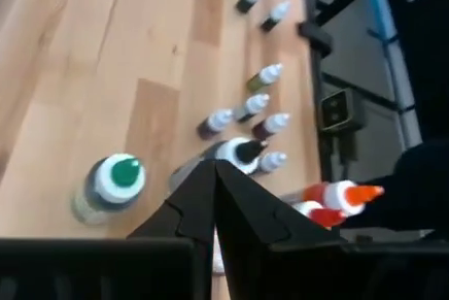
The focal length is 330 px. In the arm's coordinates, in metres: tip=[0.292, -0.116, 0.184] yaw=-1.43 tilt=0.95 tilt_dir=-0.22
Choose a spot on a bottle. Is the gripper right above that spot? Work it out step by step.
Bottle: at (113, 187)
Where the gripper would land: (92, 252)
Error right in the picture ≈ -0.010 m (measured parallel to the ground, though from here the point appears right of the landing spot)
Error up in the picture ≈ 0.025 m
Picture right, in the arm's axes = (cos(yaw), sin(yaw)) = (cos(-1.43), sin(-1.43)) = (0.140, -0.990)
Picture up, in the arm's axes = (-sin(yaw), cos(yaw)) = (0.990, 0.140)
Move = error right * picture right + error up * picture up = -0.010 * (0.140, -0.990) + 0.025 * (0.990, 0.140) = (0.023, 0.013) m
Target = tip + move = (0.292, -0.116) + (0.023, 0.013) = (0.315, -0.103) m
Distance to move = sqrt(0.023^2 + 0.013^2) = 0.026 m
Lined up (within 0.02 m)? 0.026 >= 0.02, so no
